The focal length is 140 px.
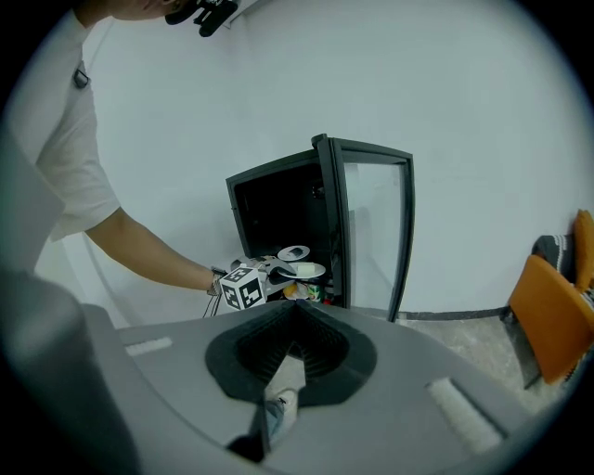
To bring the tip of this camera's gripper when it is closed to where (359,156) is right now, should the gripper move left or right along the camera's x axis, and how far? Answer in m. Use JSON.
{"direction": "right", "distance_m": 0.146}

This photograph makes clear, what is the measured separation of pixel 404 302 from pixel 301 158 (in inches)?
41.31

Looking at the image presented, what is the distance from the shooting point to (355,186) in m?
0.31

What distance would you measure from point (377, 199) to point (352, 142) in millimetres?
205

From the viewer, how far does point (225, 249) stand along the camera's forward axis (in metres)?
0.74

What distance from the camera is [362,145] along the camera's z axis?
0.872 ft

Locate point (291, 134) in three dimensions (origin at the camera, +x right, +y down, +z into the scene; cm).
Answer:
(-3.5, -58.7, 73.5)

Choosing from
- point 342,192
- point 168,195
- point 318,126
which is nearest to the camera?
point 342,192

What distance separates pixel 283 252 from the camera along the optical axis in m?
0.68

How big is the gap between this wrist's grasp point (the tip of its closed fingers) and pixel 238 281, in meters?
0.19

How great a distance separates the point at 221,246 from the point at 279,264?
0.52 m

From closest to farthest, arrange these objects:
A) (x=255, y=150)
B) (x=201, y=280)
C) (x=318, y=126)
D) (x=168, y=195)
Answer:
(x=201, y=280) → (x=168, y=195) → (x=318, y=126) → (x=255, y=150)

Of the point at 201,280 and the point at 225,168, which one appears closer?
the point at 201,280

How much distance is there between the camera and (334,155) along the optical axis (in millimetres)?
239

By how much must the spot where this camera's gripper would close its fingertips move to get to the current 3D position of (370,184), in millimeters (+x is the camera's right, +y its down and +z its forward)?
(208, -190, 244)

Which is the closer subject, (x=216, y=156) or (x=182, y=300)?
(x=182, y=300)

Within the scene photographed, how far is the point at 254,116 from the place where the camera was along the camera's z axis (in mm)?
783

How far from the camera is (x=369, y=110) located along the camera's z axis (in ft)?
1.68

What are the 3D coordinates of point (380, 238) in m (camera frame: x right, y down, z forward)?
(0.281, 0.018, 0.440)

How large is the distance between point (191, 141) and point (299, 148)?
0.59 m

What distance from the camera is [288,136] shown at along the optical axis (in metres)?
0.75

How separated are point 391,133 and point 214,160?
36.43 inches

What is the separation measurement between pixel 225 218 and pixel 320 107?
817 mm

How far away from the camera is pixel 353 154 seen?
266 mm

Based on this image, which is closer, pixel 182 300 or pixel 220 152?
pixel 182 300

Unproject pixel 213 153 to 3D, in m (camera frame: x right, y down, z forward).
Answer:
(-0.472, -0.452, 0.661)

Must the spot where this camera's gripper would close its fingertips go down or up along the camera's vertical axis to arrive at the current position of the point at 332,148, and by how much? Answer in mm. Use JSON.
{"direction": "up", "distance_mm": 211}
